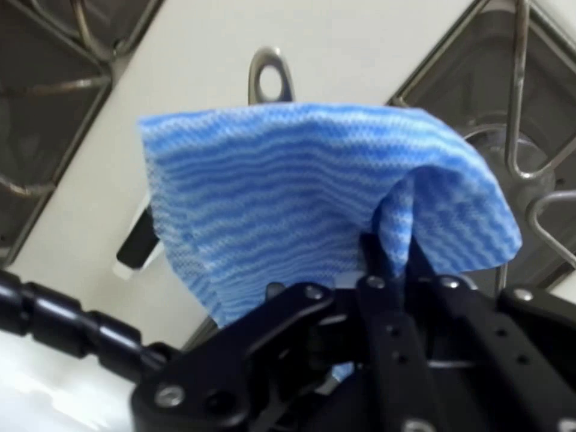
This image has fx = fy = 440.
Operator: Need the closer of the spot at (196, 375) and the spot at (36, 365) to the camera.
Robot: spot at (196, 375)
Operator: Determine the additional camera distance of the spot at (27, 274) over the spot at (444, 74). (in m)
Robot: 0.086
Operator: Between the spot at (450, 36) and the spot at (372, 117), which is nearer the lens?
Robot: spot at (372, 117)
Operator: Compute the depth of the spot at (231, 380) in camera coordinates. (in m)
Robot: 0.089
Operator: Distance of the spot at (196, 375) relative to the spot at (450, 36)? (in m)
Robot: 0.302
